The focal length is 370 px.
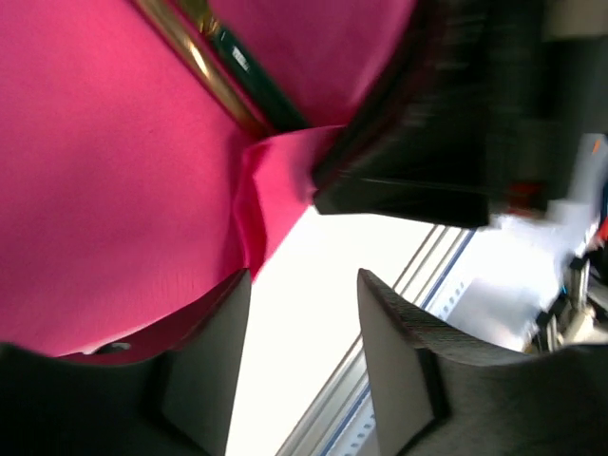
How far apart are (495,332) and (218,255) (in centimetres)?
51.8

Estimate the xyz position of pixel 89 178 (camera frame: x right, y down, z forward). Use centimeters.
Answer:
(-7.1, -2.0, 13.3)

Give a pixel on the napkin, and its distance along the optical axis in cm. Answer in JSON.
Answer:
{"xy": [115, 189], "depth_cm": 13.9}

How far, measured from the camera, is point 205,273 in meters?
0.179

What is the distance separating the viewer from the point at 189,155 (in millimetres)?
152

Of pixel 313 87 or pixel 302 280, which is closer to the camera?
pixel 313 87

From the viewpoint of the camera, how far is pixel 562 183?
125mm

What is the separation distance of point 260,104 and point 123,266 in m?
0.089

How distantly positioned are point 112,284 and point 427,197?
0.451ft

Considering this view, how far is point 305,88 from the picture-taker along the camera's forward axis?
176 millimetres

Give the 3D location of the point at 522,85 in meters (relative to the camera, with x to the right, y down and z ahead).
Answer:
(0.062, -0.041, 0.099)

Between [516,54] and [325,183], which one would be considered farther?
[325,183]

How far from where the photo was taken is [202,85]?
0.145m

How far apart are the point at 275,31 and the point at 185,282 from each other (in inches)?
4.58

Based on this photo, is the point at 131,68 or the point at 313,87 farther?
the point at 313,87

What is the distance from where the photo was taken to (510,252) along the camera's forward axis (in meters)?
0.452

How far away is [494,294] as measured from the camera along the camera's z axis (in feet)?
1.556

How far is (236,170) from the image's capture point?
6.60 inches
